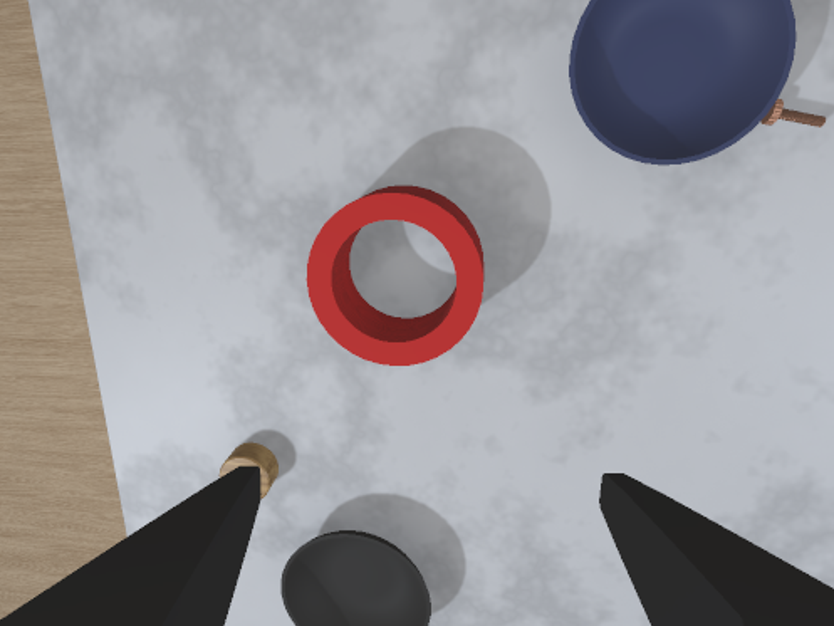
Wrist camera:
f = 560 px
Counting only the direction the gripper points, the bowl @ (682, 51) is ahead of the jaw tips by 22.3 cm.
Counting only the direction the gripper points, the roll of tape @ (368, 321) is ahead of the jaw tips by 23.4 cm.
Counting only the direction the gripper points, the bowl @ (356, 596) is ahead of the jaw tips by 26.8 cm.
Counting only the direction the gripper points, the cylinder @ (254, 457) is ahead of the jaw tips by 26.1 cm.
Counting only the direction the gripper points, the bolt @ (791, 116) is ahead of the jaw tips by 21.0 cm.
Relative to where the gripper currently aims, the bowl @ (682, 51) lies 15.4 cm right and 13.1 cm up.
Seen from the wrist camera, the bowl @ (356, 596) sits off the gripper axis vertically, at 27.7 cm down.
